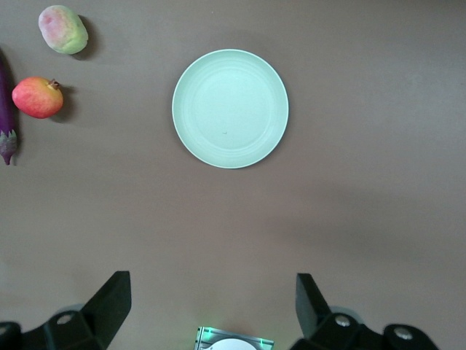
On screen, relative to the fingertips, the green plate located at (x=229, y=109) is higher.
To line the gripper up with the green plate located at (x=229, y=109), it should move 0.4 centimetres right and 14.6 centimetres up.
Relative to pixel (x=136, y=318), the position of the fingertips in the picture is higher.
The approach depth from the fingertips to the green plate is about 42.2 centimetres.
